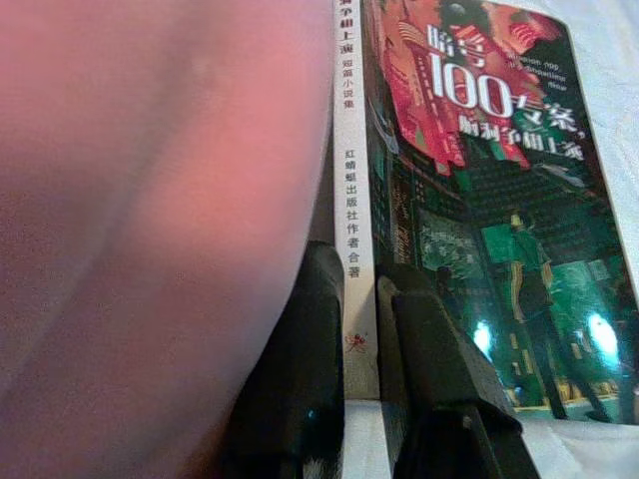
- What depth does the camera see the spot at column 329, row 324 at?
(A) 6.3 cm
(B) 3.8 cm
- A
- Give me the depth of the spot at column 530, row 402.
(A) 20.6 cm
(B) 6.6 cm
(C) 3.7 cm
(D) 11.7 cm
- D
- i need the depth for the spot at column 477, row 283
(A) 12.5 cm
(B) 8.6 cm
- A
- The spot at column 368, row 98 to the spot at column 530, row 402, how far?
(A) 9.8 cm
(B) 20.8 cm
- A
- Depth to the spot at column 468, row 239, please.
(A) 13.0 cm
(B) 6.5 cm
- A
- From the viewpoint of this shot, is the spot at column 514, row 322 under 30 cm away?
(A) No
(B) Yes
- B
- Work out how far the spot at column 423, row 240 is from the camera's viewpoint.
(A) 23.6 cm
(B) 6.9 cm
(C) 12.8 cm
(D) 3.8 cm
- C
